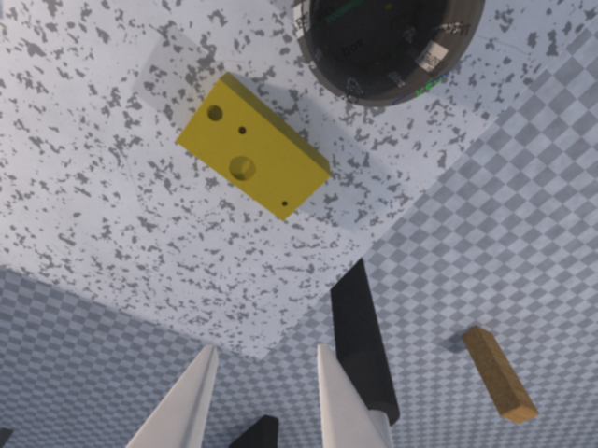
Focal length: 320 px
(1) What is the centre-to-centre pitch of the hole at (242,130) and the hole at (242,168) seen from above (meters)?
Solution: 0.031 meters
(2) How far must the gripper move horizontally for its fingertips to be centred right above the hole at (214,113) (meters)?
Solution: 0.065 meters
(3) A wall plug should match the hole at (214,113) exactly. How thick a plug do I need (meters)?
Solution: 0.012 meters
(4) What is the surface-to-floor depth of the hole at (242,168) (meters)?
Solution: 0.004 meters
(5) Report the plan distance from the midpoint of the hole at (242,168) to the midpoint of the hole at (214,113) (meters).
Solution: 0.046 meters
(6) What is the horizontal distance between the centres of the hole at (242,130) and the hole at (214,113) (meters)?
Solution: 0.022 meters
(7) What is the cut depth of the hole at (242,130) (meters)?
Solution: 0.007 meters
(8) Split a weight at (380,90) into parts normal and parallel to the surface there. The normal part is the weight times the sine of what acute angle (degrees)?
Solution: 8 degrees
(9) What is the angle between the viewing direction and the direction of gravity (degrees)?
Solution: 33 degrees
